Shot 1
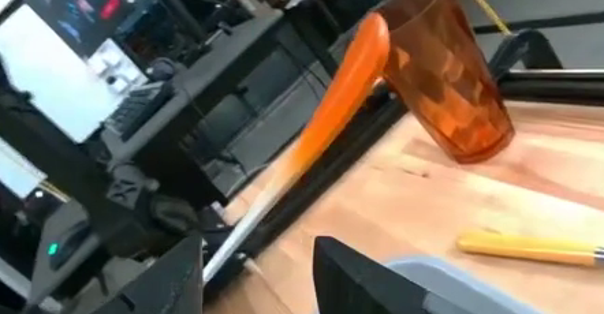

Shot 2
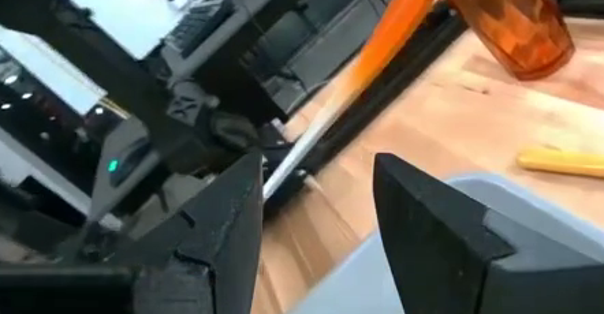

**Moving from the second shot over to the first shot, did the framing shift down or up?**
Up

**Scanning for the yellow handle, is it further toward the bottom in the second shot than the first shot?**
No

